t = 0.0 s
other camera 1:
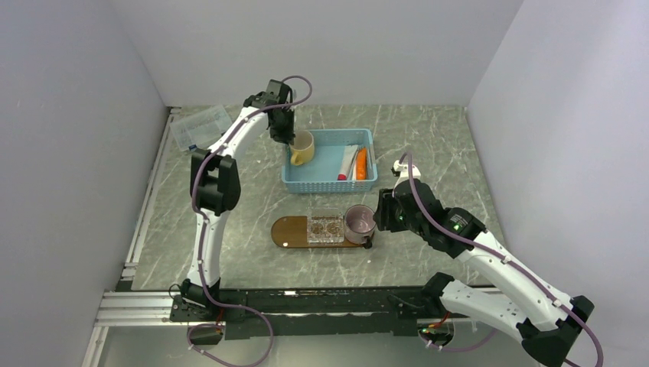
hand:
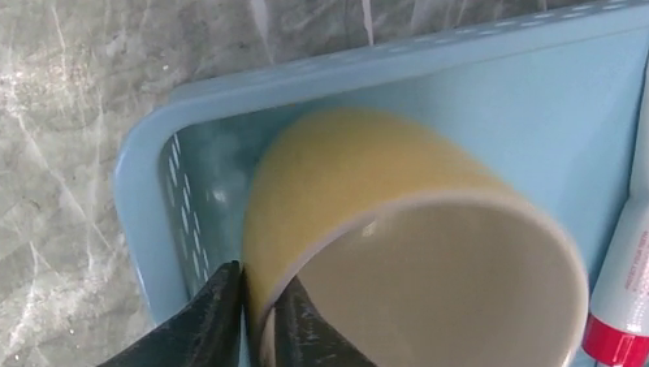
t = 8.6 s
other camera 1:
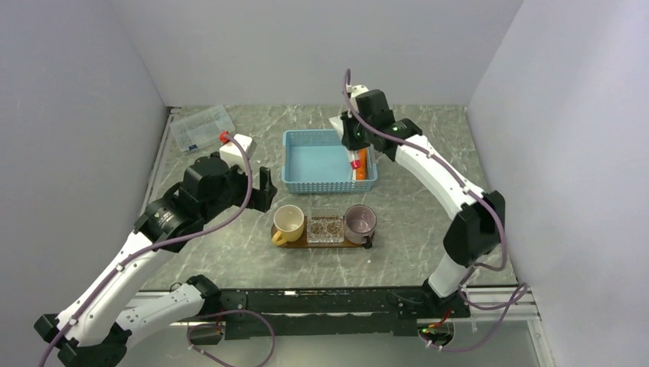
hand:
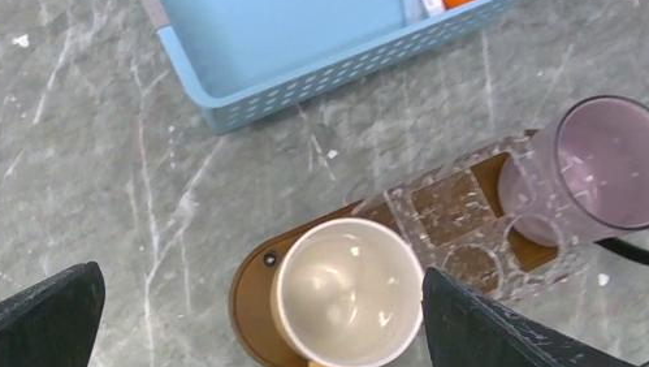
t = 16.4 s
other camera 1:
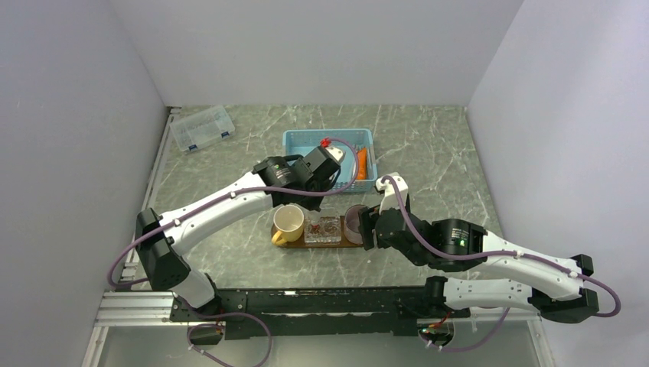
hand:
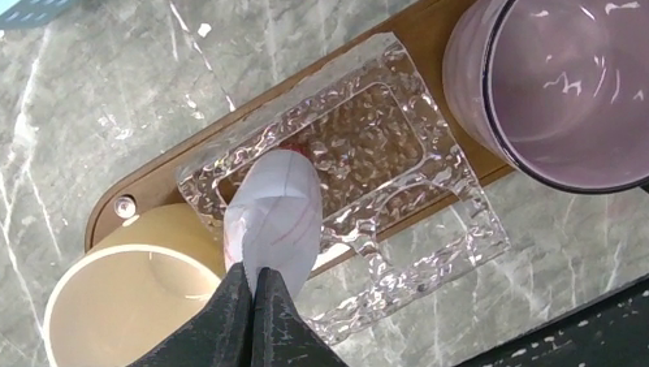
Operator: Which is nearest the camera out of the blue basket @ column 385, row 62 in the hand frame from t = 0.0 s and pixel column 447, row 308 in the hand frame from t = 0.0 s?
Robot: It looks like the blue basket @ column 385, row 62 in the hand frame from t = 0.0 s is nearer.
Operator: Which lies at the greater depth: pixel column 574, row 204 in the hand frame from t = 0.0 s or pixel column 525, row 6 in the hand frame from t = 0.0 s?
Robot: Pixel column 574, row 204 in the hand frame from t = 0.0 s sits farther back.
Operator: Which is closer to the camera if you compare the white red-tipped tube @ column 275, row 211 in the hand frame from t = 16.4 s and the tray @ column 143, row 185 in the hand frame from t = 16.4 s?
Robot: The white red-tipped tube is closer to the camera.
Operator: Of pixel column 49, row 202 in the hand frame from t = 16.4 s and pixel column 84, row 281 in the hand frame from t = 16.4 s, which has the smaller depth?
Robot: Pixel column 84, row 281 in the hand frame from t = 16.4 s is in front.
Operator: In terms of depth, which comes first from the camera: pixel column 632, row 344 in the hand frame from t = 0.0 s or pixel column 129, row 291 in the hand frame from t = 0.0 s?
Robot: Pixel column 129, row 291 in the hand frame from t = 0.0 s is nearer.
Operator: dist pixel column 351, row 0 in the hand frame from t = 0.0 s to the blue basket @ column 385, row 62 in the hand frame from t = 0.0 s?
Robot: About 85 mm, straight-line.
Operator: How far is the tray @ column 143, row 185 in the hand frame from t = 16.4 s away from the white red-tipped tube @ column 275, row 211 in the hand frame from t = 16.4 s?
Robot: Somewhere around 154 mm.
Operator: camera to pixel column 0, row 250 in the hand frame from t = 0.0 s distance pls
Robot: 199 mm from the camera.
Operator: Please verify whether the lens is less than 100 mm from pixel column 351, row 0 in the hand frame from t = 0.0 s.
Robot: Nope.
